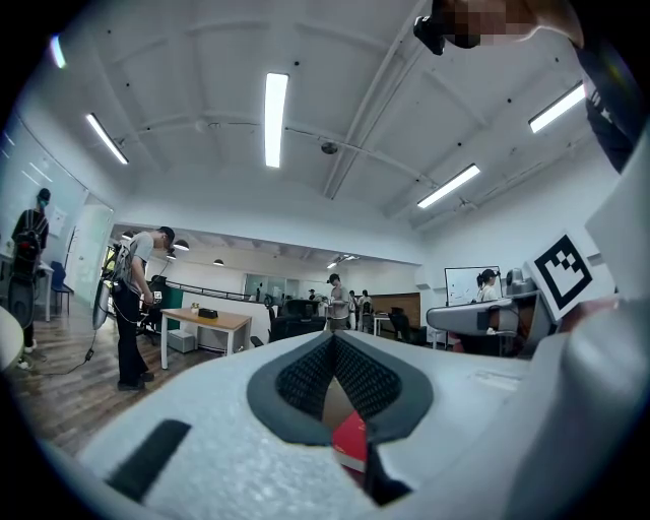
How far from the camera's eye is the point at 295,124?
6.216 feet

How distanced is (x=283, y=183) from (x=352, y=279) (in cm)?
486.0

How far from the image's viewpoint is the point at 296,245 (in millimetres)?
2924

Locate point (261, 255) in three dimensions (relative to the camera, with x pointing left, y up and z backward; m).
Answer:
(2.531, 0.116, -5.523)

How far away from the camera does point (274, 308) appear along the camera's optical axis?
2381 millimetres

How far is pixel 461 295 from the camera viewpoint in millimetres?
2064

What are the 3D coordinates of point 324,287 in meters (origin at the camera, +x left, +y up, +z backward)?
(0.138, -1.130, -5.761)

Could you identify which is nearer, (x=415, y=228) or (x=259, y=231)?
(x=259, y=231)

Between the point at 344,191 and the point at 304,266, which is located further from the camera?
the point at 304,266

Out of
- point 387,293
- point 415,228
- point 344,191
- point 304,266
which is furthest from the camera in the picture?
point 304,266

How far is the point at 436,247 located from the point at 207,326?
4764mm

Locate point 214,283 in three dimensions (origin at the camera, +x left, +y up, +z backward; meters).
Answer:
(4.434, -0.997, -5.133)

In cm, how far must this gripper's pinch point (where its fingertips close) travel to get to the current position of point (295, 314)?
114.4

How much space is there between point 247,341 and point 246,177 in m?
3.29

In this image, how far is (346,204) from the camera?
343.1 centimetres

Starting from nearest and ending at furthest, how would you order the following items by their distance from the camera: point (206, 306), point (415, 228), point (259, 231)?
point (206, 306) → point (259, 231) → point (415, 228)

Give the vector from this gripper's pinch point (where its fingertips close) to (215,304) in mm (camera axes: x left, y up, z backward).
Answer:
(1914, -725, -2082)

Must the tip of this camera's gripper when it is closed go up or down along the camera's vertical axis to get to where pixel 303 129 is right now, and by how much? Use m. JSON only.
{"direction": "up", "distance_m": 2.105}

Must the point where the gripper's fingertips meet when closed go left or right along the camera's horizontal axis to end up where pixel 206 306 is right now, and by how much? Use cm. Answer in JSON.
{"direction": "left", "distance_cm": 207.9}

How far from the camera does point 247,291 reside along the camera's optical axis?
520.2 cm

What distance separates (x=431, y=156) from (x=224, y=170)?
4.17 metres

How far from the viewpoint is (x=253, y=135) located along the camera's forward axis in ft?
6.82

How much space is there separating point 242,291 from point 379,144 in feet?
20.19

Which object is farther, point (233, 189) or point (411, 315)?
point (411, 315)

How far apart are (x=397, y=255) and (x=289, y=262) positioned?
387.2cm

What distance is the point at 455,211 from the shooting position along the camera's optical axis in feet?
9.04

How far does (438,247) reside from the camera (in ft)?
11.21
